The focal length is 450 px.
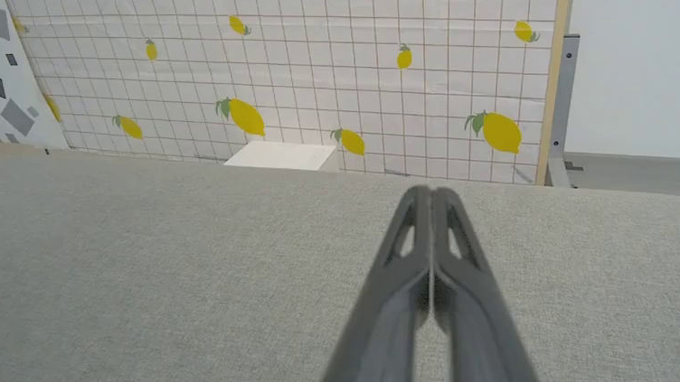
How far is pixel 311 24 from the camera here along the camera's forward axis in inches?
36.10

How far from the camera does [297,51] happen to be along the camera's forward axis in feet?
3.14

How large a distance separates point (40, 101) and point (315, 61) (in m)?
0.82

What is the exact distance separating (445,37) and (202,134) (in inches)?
25.88

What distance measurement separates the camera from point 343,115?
1.00m

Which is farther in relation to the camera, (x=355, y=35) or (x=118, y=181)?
(x=355, y=35)

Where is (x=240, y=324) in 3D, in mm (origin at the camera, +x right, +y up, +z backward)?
(-62, -87, -313)

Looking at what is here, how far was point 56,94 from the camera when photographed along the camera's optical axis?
127.0 centimetres

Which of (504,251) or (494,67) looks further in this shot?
(494,67)

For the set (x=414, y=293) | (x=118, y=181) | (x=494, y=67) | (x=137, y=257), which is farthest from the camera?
(x=494, y=67)

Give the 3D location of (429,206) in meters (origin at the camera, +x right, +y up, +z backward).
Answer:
(0.020, -0.003, -0.096)

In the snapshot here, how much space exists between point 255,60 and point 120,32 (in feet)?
1.11

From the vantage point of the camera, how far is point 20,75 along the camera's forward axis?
1.27 m

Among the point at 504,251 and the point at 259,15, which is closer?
the point at 504,251

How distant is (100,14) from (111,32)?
0.143 feet

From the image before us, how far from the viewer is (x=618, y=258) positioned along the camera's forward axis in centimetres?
32.1

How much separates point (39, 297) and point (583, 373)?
0.38m

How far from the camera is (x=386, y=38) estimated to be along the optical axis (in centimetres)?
87.6

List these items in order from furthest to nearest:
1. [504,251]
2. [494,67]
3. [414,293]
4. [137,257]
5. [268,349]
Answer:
1. [494,67]
2. [137,257]
3. [504,251]
4. [268,349]
5. [414,293]

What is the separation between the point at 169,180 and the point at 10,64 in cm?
104.9

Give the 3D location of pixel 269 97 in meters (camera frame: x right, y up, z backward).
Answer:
(-0.157, 0.216, -1.045)

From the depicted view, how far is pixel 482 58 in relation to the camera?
0.83 metres

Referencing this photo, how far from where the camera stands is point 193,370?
0.948ft
